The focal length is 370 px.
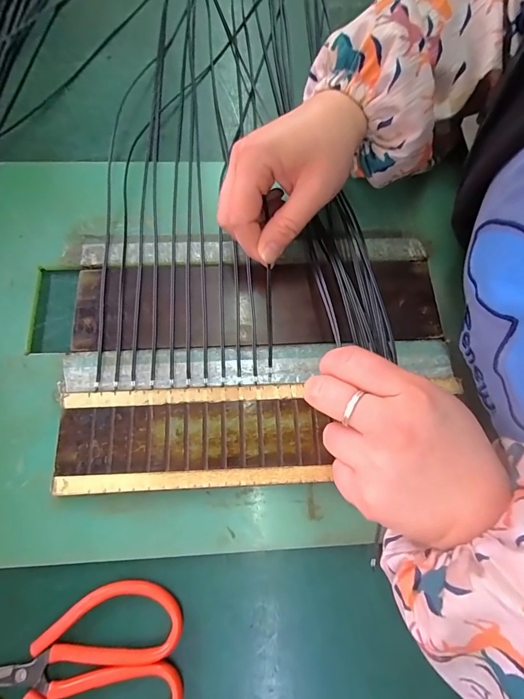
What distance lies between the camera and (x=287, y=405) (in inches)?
9.76

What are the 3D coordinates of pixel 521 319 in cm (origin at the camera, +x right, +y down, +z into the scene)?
(13.2, -1.5, 18.6)

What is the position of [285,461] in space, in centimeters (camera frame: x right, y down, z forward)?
(1.5, 7.2, 23.6)

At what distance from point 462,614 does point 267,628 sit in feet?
0.370

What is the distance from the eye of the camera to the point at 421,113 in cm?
22.4

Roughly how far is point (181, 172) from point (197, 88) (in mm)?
107

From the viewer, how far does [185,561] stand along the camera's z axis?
223 millimetres

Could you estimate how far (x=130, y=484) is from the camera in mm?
228

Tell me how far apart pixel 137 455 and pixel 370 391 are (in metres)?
0.150

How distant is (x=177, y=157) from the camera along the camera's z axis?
31.9cm

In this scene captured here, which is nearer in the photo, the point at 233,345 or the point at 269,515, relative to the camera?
the point at 269,515

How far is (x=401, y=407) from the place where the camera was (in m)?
0.181

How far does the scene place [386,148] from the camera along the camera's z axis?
24.7 centimetres

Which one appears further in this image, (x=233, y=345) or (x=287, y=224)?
(x=233, y=345)

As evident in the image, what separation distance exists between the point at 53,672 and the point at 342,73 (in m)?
0.396

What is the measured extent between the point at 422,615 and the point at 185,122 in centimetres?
39.9

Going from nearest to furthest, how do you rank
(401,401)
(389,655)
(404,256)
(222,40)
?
1. (401,401)
2. (389,655)
3. (404,256)
4. (222,40)

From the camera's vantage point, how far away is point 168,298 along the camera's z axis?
0.274 metres

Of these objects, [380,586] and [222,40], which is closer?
[380,586]

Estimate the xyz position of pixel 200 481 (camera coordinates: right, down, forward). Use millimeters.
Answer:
(-39, 83, 230)

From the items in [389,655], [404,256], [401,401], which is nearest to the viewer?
[401,401]

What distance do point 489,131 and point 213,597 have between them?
1.056ft

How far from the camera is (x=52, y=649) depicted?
20.5cm
